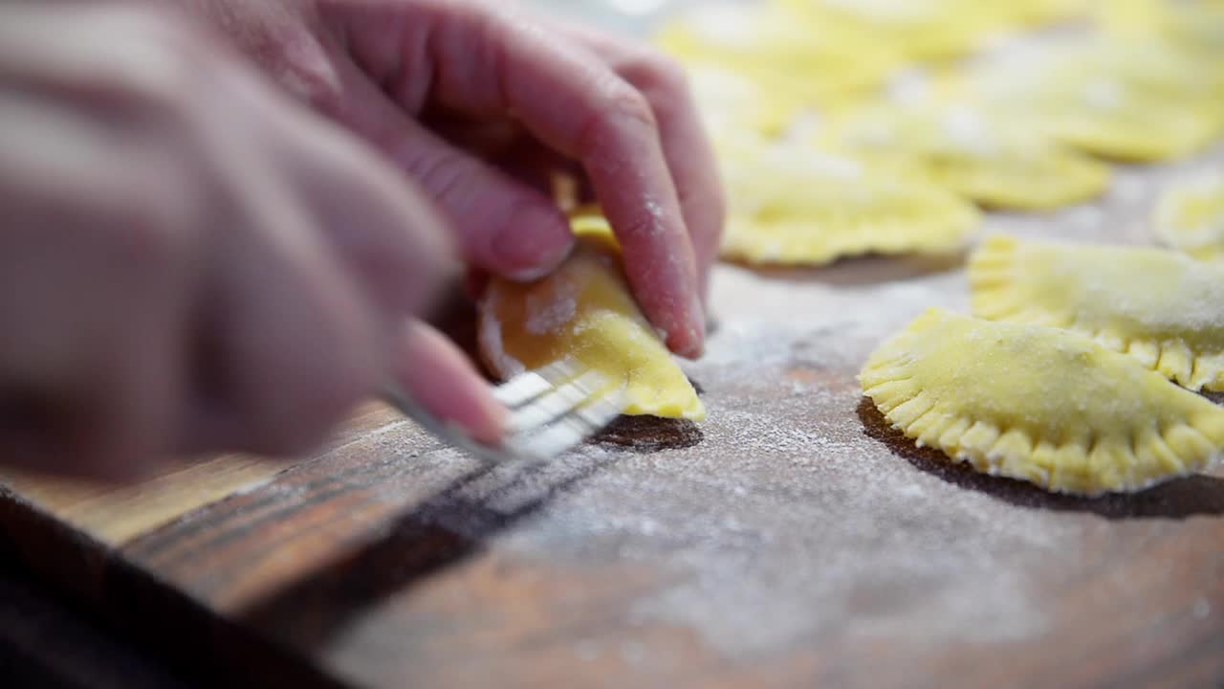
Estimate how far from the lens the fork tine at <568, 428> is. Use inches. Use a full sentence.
The z-distance from the camera to the fork tine at <568, 428> is 13.3 inches.
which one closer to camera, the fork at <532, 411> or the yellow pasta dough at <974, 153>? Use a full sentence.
Of the two, the fork at <532, 411> and the yellow pasta dough at <974, 153>, the one nearest the camera is the fork.
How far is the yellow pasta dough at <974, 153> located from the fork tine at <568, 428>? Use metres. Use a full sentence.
Between the yellow pasta dough at <974, 153> and the fork tine at <568, 428>, the distance is 0.240 metres.
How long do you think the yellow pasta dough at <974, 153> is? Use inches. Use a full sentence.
The actual length of the yellow pasta dough at <974, 153> is close to 3.8 inches.
